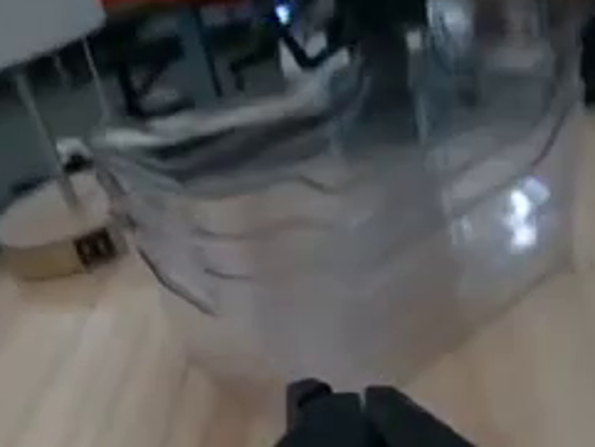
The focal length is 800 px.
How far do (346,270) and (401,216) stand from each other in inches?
1.55

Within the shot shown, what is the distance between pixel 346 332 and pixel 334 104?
0.133 m

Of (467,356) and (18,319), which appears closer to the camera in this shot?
(467,356)

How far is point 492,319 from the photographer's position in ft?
1.528

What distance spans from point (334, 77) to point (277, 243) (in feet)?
0.438

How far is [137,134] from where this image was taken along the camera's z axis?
17.21 inches

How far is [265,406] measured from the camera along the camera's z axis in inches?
17.43

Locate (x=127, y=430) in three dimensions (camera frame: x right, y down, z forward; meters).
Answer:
(-0.098, 0.119, 0.450)

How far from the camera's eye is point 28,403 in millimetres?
495

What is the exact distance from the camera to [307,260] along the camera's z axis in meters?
0.404

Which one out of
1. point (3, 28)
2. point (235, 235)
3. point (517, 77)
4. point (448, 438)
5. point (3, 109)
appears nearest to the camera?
point (448, 438)

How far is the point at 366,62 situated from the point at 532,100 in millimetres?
100

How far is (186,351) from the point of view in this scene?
49.6cm

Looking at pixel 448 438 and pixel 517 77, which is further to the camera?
pixel 517 77

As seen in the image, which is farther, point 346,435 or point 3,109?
point 3,109

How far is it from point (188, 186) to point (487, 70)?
18.5cm

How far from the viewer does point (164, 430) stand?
443 mm

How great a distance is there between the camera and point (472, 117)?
438 millimetres

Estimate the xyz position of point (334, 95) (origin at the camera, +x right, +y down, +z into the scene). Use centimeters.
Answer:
(2.2, -7.4, 47.5)

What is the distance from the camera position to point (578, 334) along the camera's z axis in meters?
0.437

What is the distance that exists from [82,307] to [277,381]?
206 mm

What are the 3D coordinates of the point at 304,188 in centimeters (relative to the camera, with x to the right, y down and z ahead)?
(0.4, -1.6, 39.1)

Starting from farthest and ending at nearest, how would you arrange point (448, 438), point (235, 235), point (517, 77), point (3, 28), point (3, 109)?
point (3, 109) > point (3, 28) > point (517, 77) > point (235, 235) > point (448, 438)
